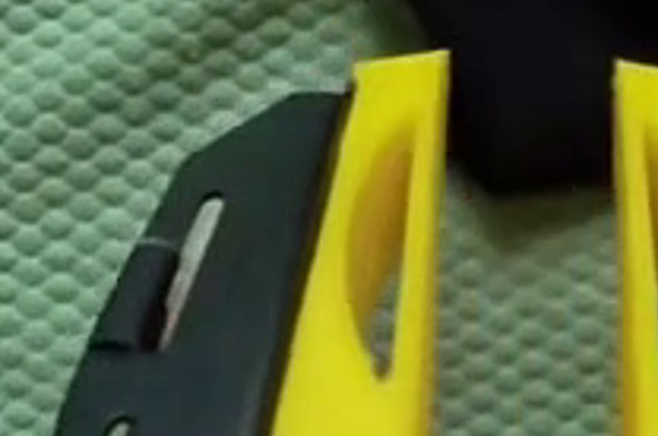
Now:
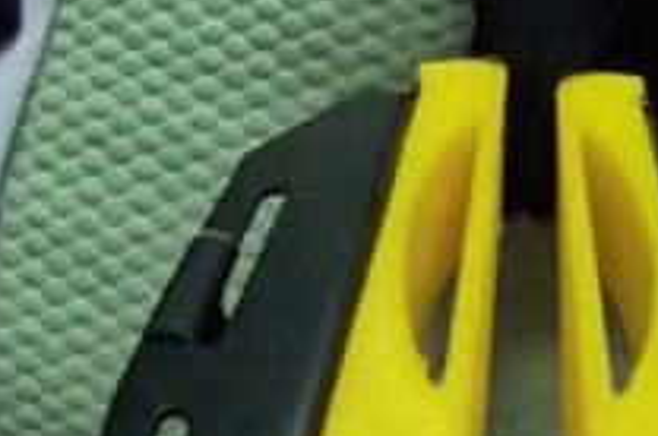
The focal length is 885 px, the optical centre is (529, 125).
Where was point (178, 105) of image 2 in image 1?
out of view
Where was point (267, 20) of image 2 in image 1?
out of view
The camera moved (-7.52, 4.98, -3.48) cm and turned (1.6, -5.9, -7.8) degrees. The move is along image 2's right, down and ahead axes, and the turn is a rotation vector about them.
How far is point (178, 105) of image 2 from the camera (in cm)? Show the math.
Match in image 1: out of view, so can't triangulate
Estimated depth ≈ 20.4 cm
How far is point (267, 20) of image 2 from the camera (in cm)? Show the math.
Match in image 1: out of view, so can't triangulate
Estimated depth ≈ 21.1 cm
